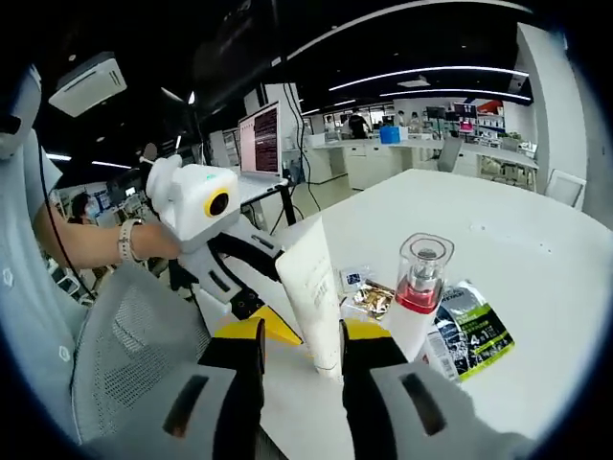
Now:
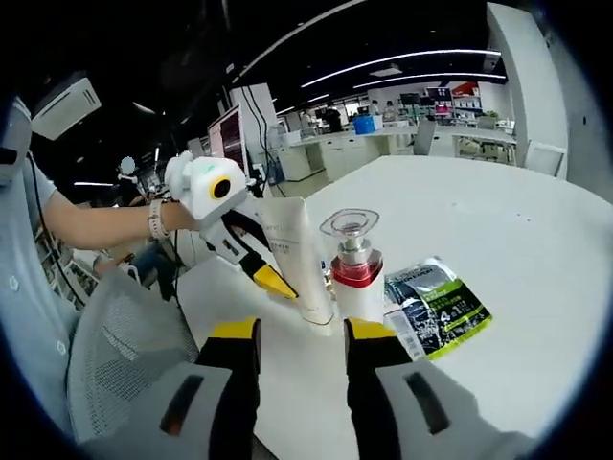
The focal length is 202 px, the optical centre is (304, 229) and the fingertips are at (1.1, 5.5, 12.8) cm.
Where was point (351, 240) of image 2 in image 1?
[426, 268]
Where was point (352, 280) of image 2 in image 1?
[418, 306]
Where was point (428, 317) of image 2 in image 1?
[460, 340]
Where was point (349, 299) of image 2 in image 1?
[410, 323]
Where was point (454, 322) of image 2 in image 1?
[482, 346]
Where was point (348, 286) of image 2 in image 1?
[412, 311]
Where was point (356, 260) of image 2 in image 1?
[425, 287]
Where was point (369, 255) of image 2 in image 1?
[435, 284]
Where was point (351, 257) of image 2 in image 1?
[420, 283]
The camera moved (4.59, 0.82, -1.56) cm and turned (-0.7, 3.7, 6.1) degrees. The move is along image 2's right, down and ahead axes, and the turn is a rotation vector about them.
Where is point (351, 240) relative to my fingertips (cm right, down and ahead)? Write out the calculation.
Same point in image 1: (426, 268)
Lens distortion: too large to triangulate
Depth ≈ 14.2 cm
Right of the camera = (x - centre x) · depth / focal length = (351 - 304) · 14.2 / 202 = 3.3 cm
Down from the camera = (y - centre y) · depth / focal length = (240 - 229) · 14.2 / 202 = 0.8 cm
From the fingertips = (right, down, depth) - fingertips = (3.3, 0.8, 14.2) - (1.1, 5.5, 12.8) = (2.2, -4.7, 1.4) cm
Between the fingers? no
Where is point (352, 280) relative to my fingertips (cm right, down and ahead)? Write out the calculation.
Same point in image 1: (418, 306)
Lens distortion: too large to triangulate
Depth ≈ 14.7 cm
Right of the camera ≈ 3.7 cm
Down from the camera ≈ 3.8 cm
From the fingertips = (right, down, depth) - fingertips = (3.7, 3.8, 14.7) - (1.1, 5.5, 12.8) = (2.6, -1.7, 1.9) cm
Between the fingers? no
